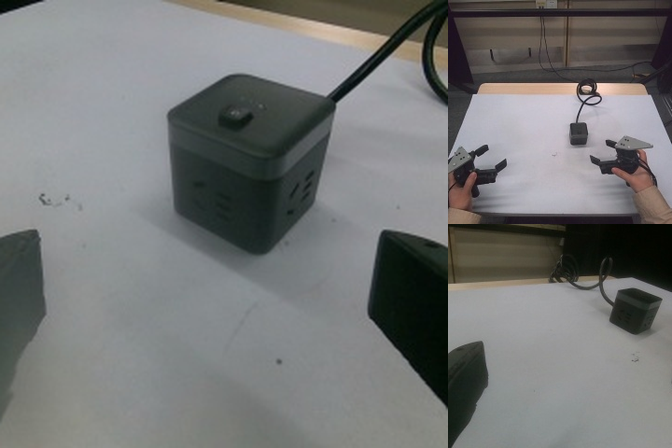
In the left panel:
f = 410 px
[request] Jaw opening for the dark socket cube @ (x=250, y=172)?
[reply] 74 mm.
